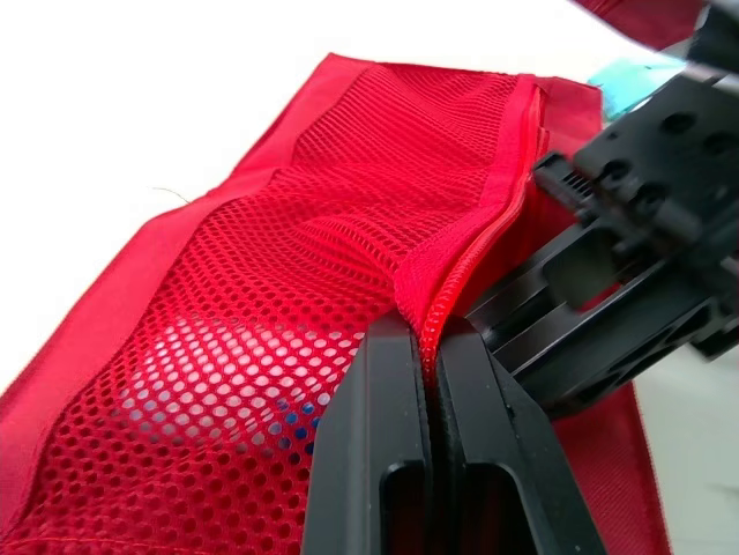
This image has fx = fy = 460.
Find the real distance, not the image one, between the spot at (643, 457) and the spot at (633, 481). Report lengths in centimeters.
1 cm
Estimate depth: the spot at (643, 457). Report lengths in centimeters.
12 cm
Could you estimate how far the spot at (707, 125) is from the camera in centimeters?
10 cm
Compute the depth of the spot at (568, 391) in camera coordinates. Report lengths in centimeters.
10 cm
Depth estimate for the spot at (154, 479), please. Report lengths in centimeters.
9 cm
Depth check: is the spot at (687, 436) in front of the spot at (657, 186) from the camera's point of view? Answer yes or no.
no
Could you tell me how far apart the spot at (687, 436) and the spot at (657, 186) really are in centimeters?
7 cm
